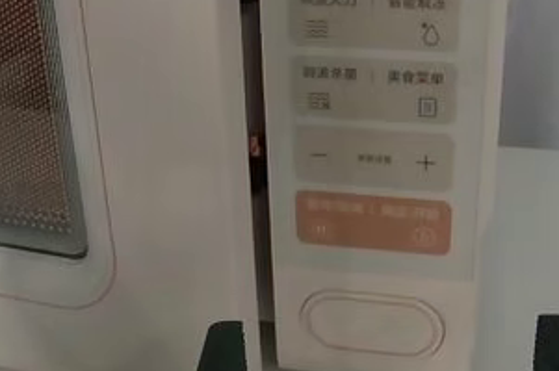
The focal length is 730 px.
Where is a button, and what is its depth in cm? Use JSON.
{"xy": [346, 319], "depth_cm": 29.2}
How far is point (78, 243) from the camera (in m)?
0.281
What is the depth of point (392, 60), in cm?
25.1
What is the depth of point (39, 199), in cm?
27.8
